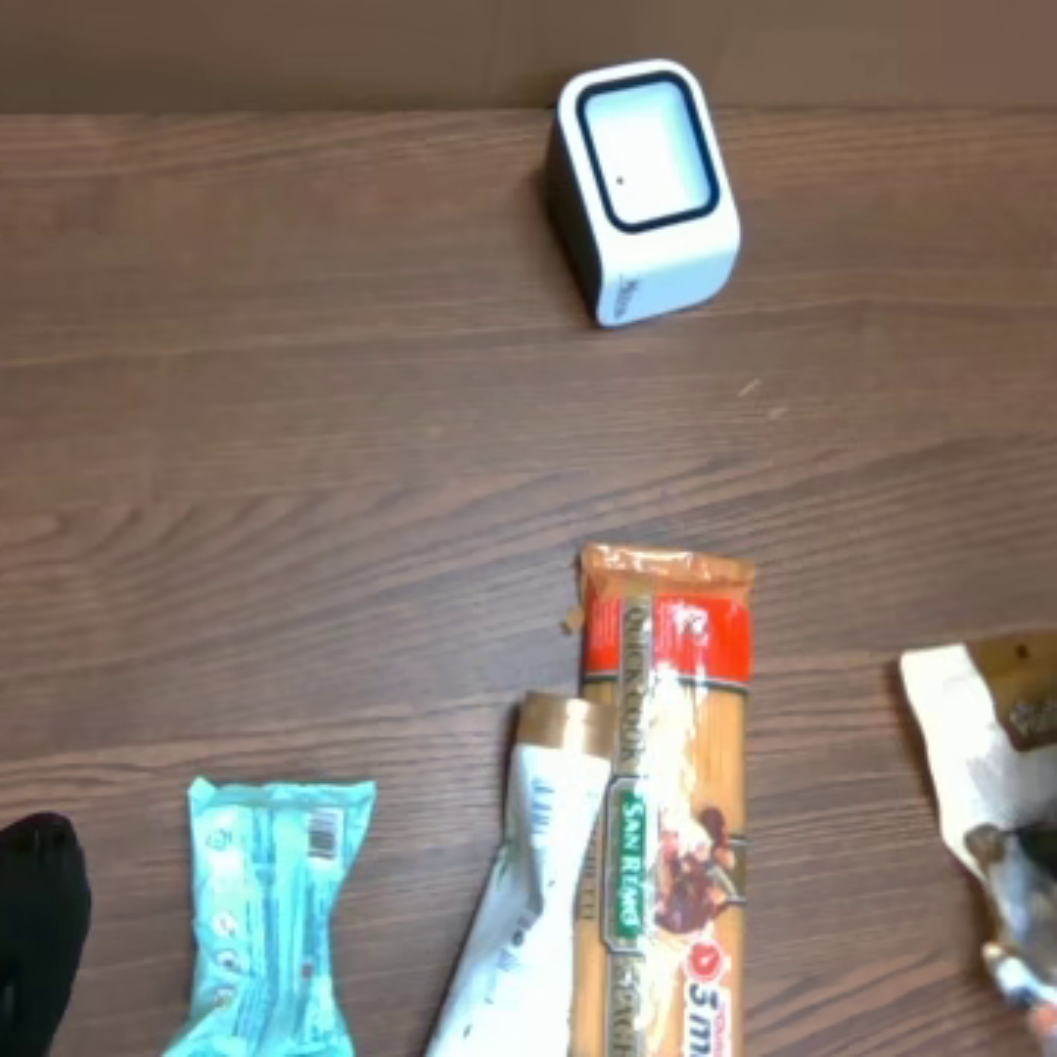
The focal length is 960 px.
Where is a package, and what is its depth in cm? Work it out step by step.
Position in the image: (662, 597)
Edge pixels: (606, 801), (744, 804)
Apparent span = sqrt((744 - 606)^2 + (804 - 801)^2) = 138 px
Actual span: about 7.2 cm
Depth = focal length * actual span / apparent span = 960 * 7.2 / 138 = 50.1 cm
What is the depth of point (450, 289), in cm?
57.3
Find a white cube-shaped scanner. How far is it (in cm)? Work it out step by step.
Position in the image: (641, 204)
Edge pixels: (602, 68), (671, 308)
Apparent span = sqrt((671 - 602)^2 + (308 - 68)^2) = 250 px
Actual span: about 13.8 cm
Depth = focal length * actual span / apparent span = 960 * 13.8 / 250 = 53.0 cm
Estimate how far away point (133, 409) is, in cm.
51.7
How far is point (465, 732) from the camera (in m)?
0.494
